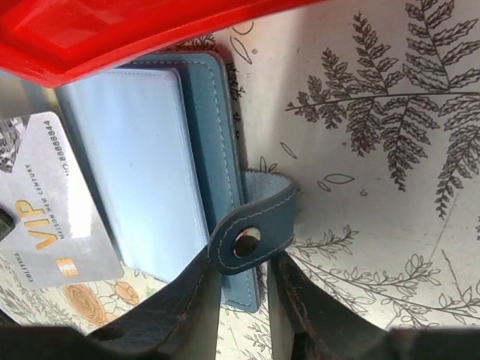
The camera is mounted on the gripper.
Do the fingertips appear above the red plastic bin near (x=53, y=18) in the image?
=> no
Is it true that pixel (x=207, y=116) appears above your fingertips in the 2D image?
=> yes
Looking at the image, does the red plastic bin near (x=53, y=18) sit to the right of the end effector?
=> no
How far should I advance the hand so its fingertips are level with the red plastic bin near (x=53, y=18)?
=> 19 millimetres
